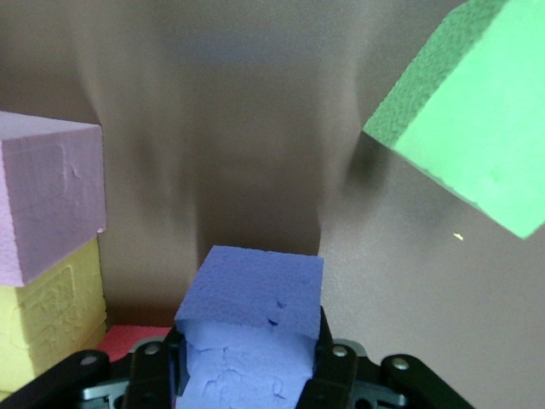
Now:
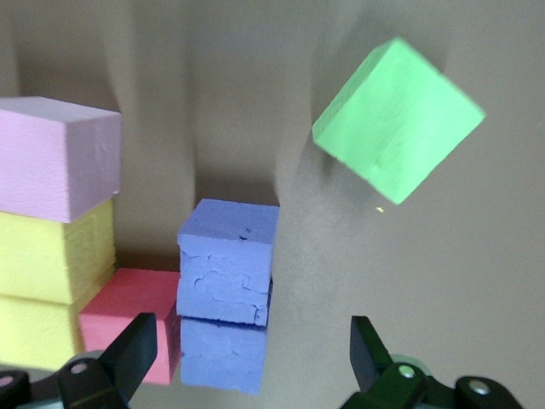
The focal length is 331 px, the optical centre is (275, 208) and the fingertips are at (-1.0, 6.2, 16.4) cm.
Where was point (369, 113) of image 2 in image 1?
[484, 92]
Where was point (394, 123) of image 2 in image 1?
[525, 110]
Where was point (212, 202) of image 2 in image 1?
[227, 251]
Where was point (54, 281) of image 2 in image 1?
[12, 365]
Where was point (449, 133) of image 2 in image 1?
out of view
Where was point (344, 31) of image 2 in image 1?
out of view
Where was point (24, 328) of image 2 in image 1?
out of view
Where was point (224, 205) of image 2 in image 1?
[244, 256]
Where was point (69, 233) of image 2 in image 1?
[28, 298]
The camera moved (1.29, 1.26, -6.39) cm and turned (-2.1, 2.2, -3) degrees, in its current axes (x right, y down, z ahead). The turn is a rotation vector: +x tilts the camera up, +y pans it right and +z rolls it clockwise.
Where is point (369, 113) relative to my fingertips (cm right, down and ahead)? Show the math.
In image 1: (484, 92)
Lens distortion: small
Without the rotation = (484, 92) rotated by (2.1, -2.2, 3) degrees = (475, 92)
Shift in x = 475 - 369 = 106 px
Pixels from centre = 475 - 275 = 200 px
Depth = (focal length * move right - pixels from centre * move ahead) / shift = (331 * 1.29 - 200 * (-6.39)) / 106 = (426.99 - (-1278)) / 106 = 1704.99 / 106 = 16.1 cm
Right of the camera = (x - centre x) * depth / focal length = (369 - 275) * 16.1 / 331 = 4.6 cm
Down from the camera = (y - centre y) * depth / focal length = (113 - 208) * 16.1 / 331 = -4.6 cm
Offset = (right, down, depth) - fingertips = (4.6, -4.6, 16.1) - (-1.0, 6.2, 16.4) = (5.6, -10.8, -0.3) cm
Between the fingers? no
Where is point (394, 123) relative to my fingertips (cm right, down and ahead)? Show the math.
In image 1: (525, 110)
Lens distortion: small
Without the rotation = (525, 110) rotated by (2.1, -2.2, 3) degrees = (513, 112)
Shift in x = 513 - 394 = 119 px
Pixels from centre = 513 - 275 = 238 px
Depth = (focal length * move right - pixels from centre * move ahead) / shift = (331 * 1.29 - 238 * (-6.39)) / 119 = (426.99 - (-1520.82)) / 119 = 1947.81 / 119 = 16.4 cm
Right of the camera = (x - centre x) * depth / focal length = (394 - 275) * 16.4 / 331 = 5.9 cm
Down from the camera = (y - centre y) * depth / focal length = (123 - 208) * 16.4 / 331 = -4.2 cm
Offset = (right, down, depth) - fingertips = (5.9, -4.2, 16.4) - (-1.0, 6.2, 16.4) = (6.9, -10.4, 0.0) cm
Between the fingers? no
